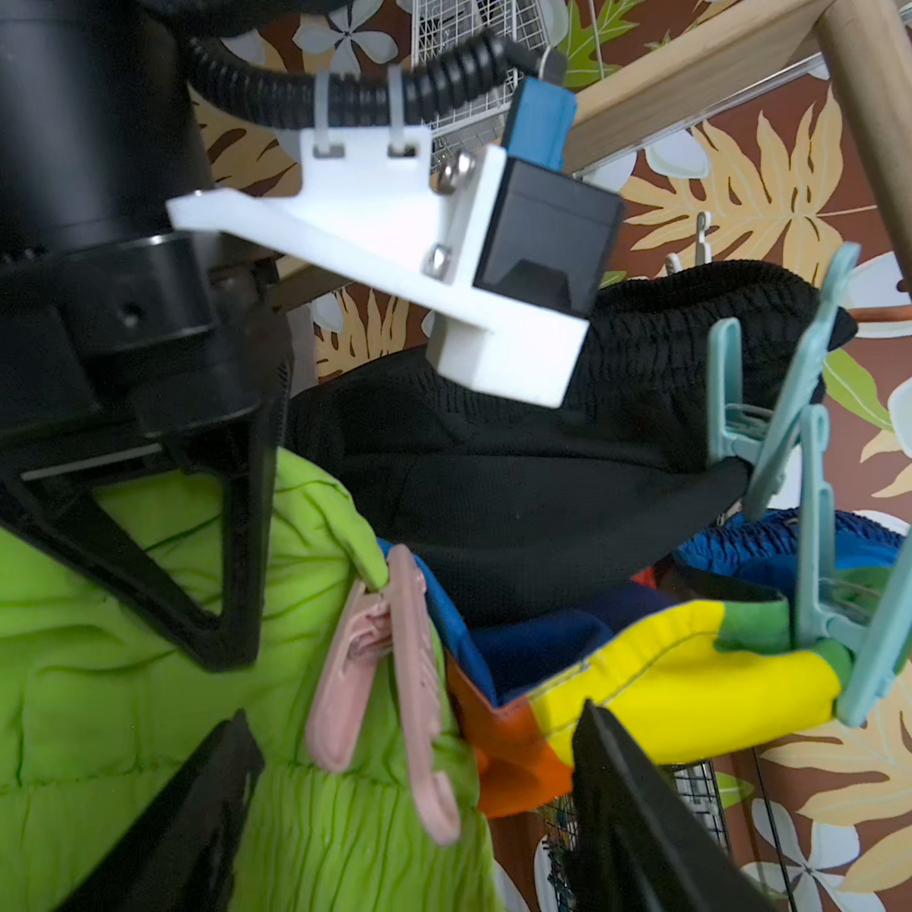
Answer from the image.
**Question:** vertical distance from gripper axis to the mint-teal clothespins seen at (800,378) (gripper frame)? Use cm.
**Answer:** It's 4.2cm up.

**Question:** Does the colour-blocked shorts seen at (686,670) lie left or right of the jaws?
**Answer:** Confirmed: right.

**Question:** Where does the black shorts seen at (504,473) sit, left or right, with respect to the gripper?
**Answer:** The black shorts seen at (504,473)? right.

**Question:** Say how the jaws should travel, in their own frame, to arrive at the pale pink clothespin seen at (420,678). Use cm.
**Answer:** Head 0.1cm left, 0.3cm up and 1.2cm forward.

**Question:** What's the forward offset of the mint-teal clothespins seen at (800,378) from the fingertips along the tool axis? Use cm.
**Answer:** 7.6cm along the approach axis.

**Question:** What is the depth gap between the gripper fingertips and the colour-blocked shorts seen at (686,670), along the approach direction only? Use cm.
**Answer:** Roughly 3.1cm ahead of the tips.

